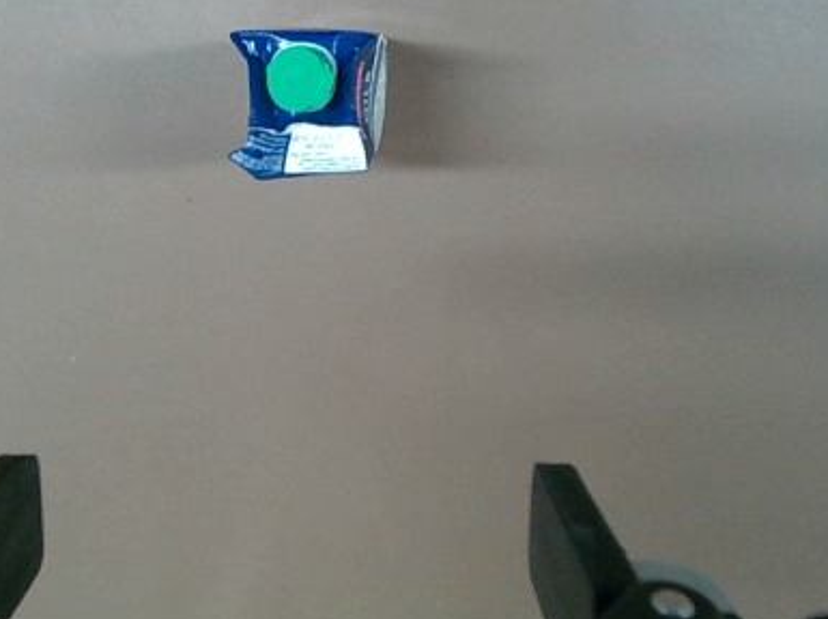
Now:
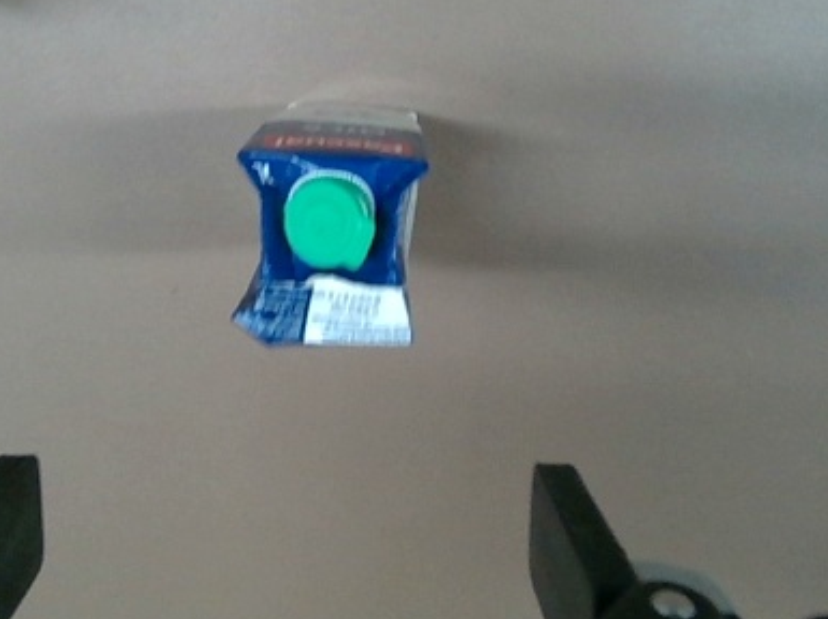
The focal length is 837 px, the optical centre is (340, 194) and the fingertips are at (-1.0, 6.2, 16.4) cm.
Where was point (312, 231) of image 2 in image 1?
[287, 84]
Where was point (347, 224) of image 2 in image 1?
[313, 78]
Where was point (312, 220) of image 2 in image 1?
[287, 76]
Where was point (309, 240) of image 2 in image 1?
[285, 92]
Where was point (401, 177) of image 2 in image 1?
[356, 45]
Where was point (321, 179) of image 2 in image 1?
[294, 48]
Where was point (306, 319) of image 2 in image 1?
[286, 155]
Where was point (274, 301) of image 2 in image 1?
[261, 142]
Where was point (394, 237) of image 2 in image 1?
[351, 91]
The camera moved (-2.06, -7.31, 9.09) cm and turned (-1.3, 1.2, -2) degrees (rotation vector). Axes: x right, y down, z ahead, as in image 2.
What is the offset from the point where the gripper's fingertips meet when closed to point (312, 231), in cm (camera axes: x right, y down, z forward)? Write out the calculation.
In image 1: (287, 84)
Lens distortion: small
Corrected for the turn = (287, 84) rotated by (1.3, -1.2, 2) degrees = (273, 62)
Shift in y = 62 − 231 = -169 px
Pixels from centre = 62 − 194 = -132 px
Depth = (focal length × move down − pixels from centre × move ahead) / shift = (837 × (-7.31) − (-132) × 9.09) / (-169) = (-6118.47 − (-1199.88)) / (-169) = -4918.59 / (-169) = 29.1 cm
Right of the camera = (x − centre x) × depth / focal length = (312 − 340) × 29.1 / 837 = -1.0 cm
Down from the camera = (y − centre y) × depth / focal length = (231 − 194) × 29.1 / 837 = 1.3 cm
From the fingertips = (right, down, depth) − fingertips = (-1.0, 1.3, 29.1) − (-1.0, 6.2, 16.4) = (0.0, -4.9, 12.7) cm
Is that point where the fingertips would close? no
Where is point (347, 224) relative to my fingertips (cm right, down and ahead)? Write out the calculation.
In image 1: (313, 78)
Lens distortion: small
Corrected for the turn = (313, 78) rotated by (1.3, -1.2, 2) degrees = (300, 57)
Shift in y = 57 − 224 = -167 px
Pixels from centre = 57 − 194 = -137 px
Depth = (focal length × move down − pixels from centre × move ahead) / shift = (837 × (-7.31) − (-137) × 9.09) / (-167) = (-6118.47 − (-1245.33)) / (-167) = -4873.14 / (-167) = 29.2 cm
Right of the camera = (x − centre x) × depth / focal length = (347 − 340) × 29.2 / 837 = 0.2 cm
Down from the camera = (y − centre y) × depth / focal length = (224 − 194) × 29.2 / 837 = 1.0 cm
From the fingertips = (right, down, depth) − fingertips = (0.2, 1.0, 29.2) − (-1.0, 6.2, 16.4) = (1.2, -5.2, 12.8) cm
Is that point where the fingertips would close? no
